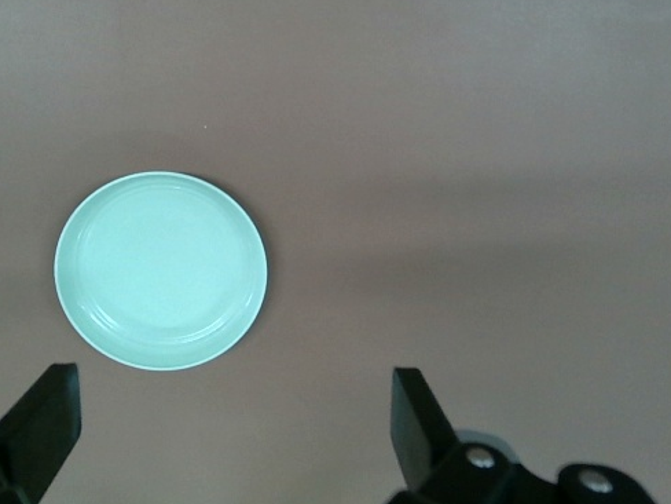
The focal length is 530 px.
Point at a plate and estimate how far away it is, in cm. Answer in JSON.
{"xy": [160, 258], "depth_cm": 52.2}
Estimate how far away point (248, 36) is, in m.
0.488
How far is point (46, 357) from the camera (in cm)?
54.0
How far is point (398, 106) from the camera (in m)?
0.507
